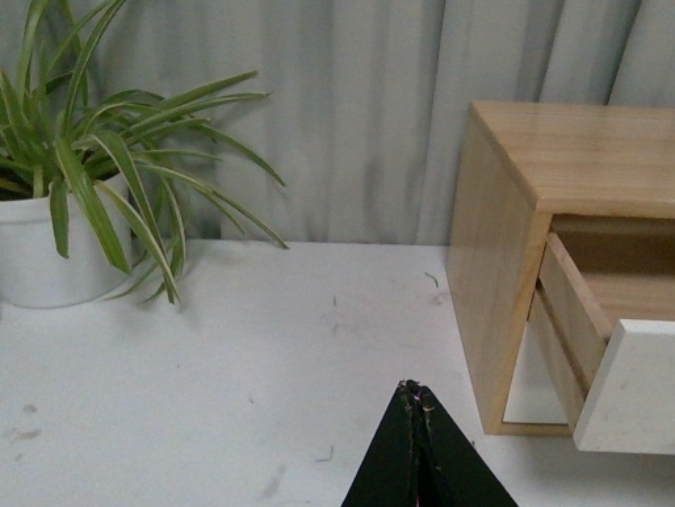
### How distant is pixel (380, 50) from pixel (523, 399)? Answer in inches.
15.1 inches.

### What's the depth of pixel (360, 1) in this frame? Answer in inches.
21.2 inches.

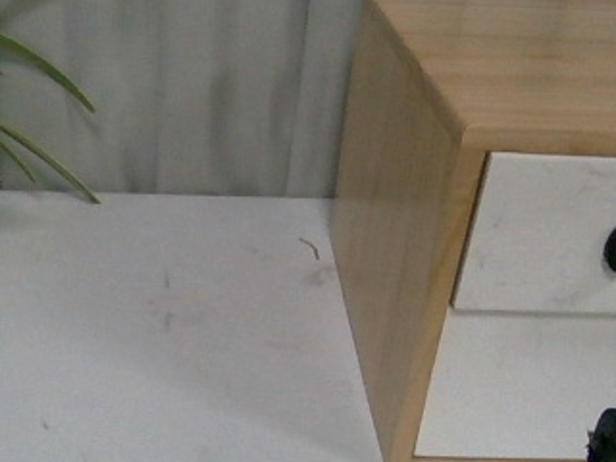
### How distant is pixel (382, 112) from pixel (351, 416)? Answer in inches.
7.3 inches.

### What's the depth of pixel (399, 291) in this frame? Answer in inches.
16.6 inches.

